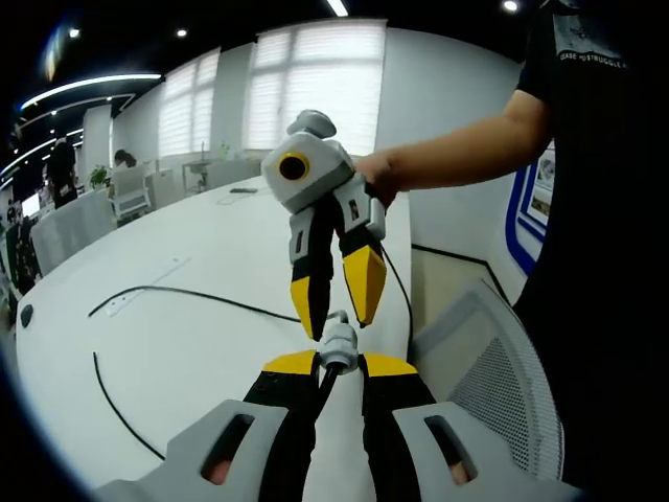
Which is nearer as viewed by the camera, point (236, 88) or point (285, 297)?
point (285, 297)

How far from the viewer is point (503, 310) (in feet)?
0.713

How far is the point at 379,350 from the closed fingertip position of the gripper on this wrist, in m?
0.258

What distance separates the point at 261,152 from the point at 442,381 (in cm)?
302.2

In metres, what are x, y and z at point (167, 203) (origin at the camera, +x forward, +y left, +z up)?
(2.662, 2.686, 0.795)

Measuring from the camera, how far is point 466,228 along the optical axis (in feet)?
7.202

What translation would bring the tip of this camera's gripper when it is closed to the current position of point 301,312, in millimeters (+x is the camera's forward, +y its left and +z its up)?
(41, 30, 16)

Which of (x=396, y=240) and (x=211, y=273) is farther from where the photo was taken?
(x=396, y=240)

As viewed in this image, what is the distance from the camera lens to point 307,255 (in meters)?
0.180

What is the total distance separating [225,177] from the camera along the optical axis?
151.7cm

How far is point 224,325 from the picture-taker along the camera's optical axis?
13.66 inches

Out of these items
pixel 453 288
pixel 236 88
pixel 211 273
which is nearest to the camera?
pixel 211 273

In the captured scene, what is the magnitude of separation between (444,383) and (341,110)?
258.6 cm

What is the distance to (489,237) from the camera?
212.2cm

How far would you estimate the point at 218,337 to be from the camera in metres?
0.322

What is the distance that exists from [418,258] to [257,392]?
2.427 m

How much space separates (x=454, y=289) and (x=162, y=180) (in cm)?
407.9

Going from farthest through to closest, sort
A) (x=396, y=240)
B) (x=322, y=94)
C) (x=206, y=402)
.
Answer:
1. (x=322, y=94)
2. (x=396, y=240)
3. (x=206, y=402)

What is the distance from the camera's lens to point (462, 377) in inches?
9.23

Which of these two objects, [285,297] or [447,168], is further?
[285,297]

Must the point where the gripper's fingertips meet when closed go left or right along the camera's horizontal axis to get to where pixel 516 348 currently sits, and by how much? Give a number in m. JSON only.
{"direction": "right", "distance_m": 0.199}

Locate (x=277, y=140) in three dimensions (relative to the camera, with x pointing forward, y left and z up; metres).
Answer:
(2.481, 0.773, 1.439)

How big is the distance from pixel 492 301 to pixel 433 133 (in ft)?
7.225

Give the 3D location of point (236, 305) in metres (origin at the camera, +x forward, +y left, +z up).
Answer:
(0.398, 0.201, -0.103)

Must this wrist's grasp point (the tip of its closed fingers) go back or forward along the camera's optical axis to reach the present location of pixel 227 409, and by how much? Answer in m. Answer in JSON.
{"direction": "back", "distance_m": 0.064}

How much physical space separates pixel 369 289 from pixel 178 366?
332 mm

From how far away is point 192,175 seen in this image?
8.811 ft
